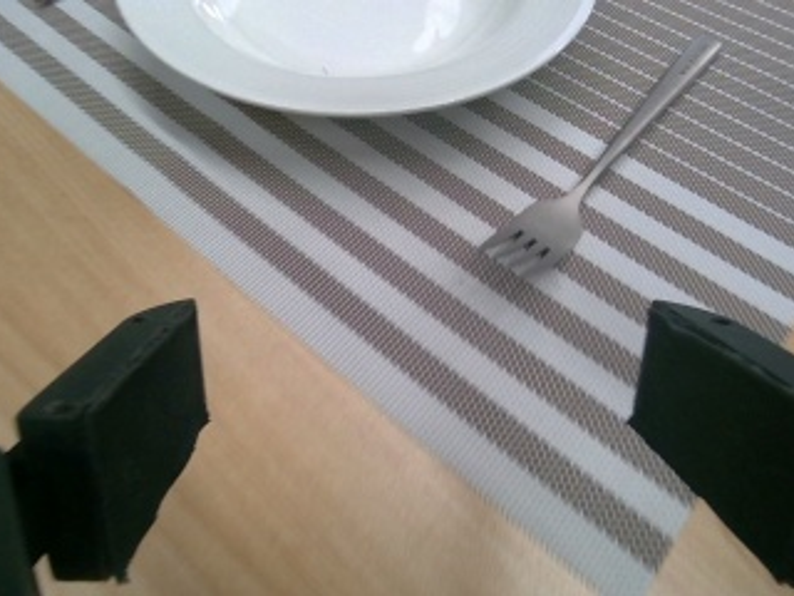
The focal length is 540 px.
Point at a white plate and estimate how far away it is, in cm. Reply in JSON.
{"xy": [308, 55], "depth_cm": 24.5}
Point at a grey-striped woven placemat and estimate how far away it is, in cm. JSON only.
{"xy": [341, 212], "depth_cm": 21.2}
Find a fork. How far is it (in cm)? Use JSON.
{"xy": [537, 237], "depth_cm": 19.0}
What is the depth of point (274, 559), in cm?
15.6
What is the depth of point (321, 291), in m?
0.196
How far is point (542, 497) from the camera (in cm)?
16.4
